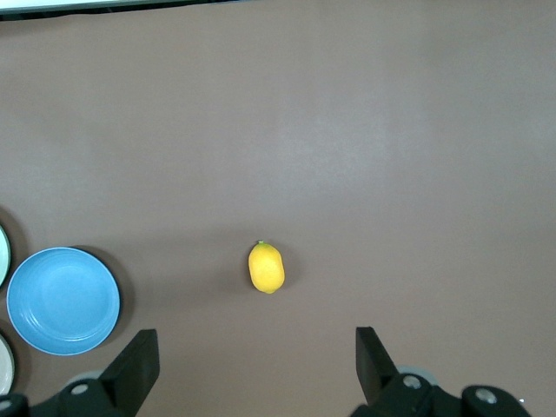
Is this statement true or false: the blue plate seen at (62, 291) is smaller than the lemon in real life?
false
To drop the blue plate seen at (62, 291) out of the shot soonest, which way should the camera pan, left or right?
right
